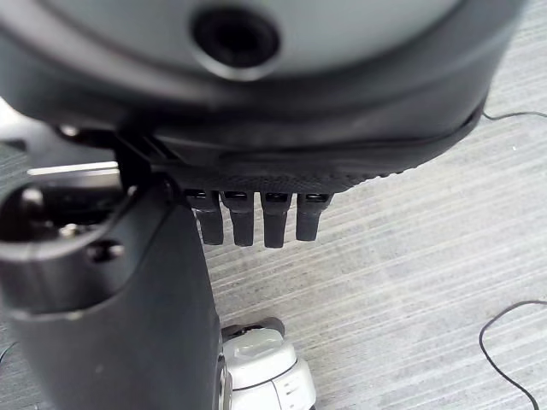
**Work out whether the spot at pixel (332, 28) or the spot at pixel (385, 243) is the more distant one.**
The spot at pixel (385, 243)

**How far from the camera would you say the spot at pixel (91, 63) is?**
About 0.043 meters

**Is the gap between the camera and the spot at pixel (290, 333) smaller than 0.8 meters?**
Yes

